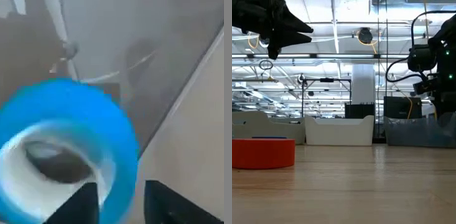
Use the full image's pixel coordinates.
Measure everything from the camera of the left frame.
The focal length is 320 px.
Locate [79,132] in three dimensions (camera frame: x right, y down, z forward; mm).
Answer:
(-14, 9, 134)

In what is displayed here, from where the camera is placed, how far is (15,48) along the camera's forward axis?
144mm

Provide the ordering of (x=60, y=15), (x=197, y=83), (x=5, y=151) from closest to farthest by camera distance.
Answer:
(x=5, y=151)
(x=60, y=15)
(x=197, y=83)

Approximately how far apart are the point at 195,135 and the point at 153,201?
9.4 cm

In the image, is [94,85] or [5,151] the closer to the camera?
[5,151]

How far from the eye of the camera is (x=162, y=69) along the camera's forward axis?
0.547 feet

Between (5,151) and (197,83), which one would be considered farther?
(197,83)

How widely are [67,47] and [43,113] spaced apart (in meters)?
0.040

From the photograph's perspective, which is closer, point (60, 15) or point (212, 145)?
point (60, 15)

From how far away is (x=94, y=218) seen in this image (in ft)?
0.262

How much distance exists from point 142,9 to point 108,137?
67 mm

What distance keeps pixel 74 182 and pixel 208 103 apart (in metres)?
0.084

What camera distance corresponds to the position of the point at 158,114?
0.169m

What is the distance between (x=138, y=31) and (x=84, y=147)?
0.063m

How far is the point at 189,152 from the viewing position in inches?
7.01

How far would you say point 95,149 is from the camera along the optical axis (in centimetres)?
13.9

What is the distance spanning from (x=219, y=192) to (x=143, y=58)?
0.089 m

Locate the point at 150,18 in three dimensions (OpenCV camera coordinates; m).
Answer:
(0.018, -0.045, 0.161)

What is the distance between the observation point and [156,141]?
171 mm

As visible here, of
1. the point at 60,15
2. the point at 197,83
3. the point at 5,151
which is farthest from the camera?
the point at 197,83

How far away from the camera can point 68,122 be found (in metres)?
0.130

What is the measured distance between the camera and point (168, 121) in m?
0.172

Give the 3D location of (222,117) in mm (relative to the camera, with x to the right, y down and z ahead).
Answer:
(61, 4, 182)
